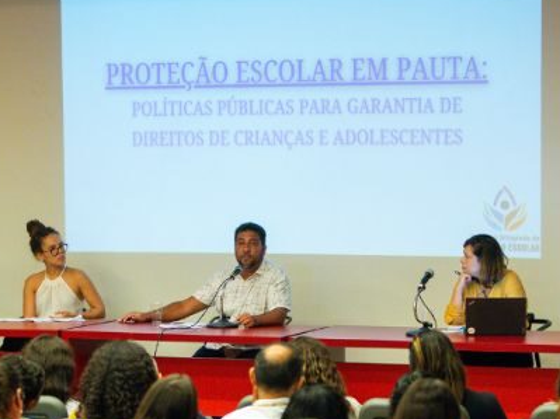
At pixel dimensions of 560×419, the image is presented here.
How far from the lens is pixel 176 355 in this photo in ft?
29.5

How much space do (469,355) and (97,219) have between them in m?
3.11

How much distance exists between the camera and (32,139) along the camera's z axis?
9163mm

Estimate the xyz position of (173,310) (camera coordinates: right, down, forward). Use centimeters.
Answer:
(-64, 61, 796)

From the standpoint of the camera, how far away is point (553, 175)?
821cm

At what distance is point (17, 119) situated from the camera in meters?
9.19

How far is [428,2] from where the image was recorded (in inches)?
328

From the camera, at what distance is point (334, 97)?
853 cm

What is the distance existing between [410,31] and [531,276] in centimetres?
170

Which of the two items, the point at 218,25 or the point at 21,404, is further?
the point at 218,25

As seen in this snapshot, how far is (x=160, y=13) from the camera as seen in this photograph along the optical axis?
8816mm

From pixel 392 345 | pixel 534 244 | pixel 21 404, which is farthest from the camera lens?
pixel 534 244

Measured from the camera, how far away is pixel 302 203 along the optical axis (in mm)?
8630

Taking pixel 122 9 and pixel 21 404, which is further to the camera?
pixel 122 9

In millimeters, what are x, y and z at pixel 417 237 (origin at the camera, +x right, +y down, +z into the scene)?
(868, 178, 8433)

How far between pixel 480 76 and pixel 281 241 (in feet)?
5.46

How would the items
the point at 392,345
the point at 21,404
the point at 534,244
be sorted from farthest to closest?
1. the point at 534,244
2. the point at 392,345
3. the point at 21,404

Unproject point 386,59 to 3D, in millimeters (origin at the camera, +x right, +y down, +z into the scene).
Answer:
(668, -941, 8409)

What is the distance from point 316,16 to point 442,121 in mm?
1058

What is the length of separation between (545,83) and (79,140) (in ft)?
10.2

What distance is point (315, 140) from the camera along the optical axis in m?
8.58

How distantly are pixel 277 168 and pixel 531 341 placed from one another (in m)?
2.51
